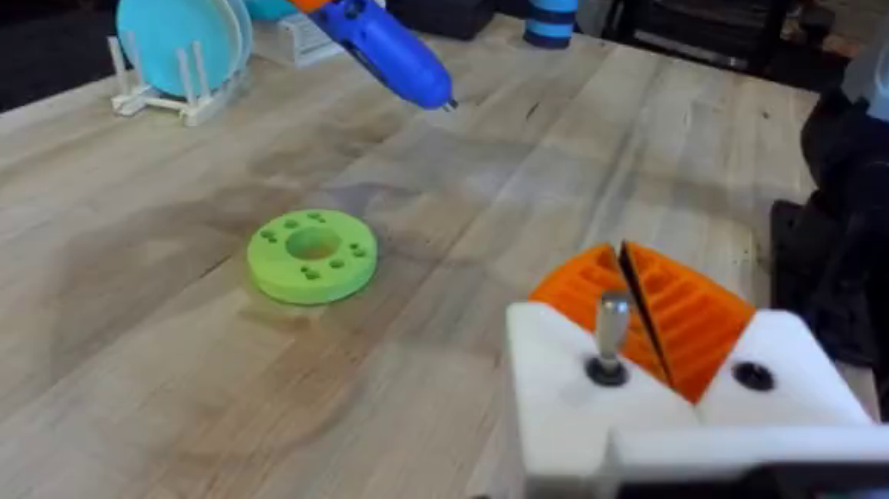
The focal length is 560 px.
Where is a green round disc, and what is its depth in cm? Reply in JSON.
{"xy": [312, 252], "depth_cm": 41.3}
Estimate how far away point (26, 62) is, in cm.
247.8
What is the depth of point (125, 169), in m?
0.48
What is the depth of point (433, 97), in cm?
43.3
